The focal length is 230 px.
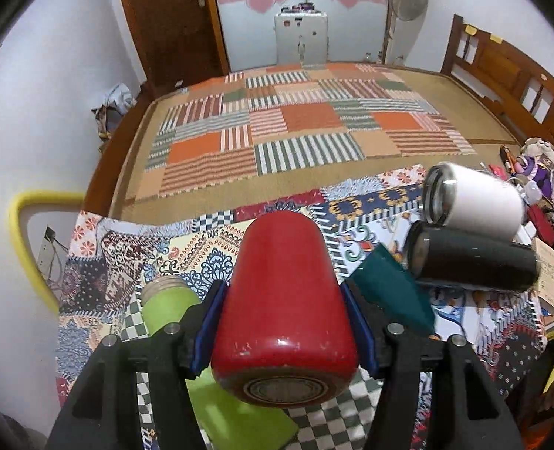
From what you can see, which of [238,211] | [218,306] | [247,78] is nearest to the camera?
[218,306]

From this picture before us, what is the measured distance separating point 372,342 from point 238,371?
0.159 feet

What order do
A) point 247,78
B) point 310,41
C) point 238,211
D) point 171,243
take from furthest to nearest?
point 310,41
point 247,78
point 238,211
point 171,243

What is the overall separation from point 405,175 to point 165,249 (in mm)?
577

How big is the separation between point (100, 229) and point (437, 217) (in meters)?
0.643

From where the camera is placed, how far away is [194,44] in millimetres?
1700

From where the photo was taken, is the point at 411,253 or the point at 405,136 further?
the point at 405,136

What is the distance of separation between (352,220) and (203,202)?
0.395 meters

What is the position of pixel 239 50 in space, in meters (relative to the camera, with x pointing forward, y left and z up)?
(1.466, 0.331, 1.454)

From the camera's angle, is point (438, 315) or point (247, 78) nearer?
point (438, 315)

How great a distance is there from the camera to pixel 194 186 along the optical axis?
57.4 cm

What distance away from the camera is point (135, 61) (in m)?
1.627

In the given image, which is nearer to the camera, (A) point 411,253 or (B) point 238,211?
(A) point 411,253

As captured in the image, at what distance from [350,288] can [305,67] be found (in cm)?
121.0

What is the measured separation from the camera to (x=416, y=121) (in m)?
0.667

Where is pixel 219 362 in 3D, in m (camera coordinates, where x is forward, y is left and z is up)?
(0.070, 0.022, -0.050)

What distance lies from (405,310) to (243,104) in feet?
2.827

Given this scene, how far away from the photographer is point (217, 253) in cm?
25.8

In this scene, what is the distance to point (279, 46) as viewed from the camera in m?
1.242

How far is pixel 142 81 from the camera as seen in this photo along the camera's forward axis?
6.131 feet

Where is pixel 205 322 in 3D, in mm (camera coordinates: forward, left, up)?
(82, 29, -39)

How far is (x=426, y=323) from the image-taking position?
137 millimetres

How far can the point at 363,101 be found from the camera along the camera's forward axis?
0.740 meters
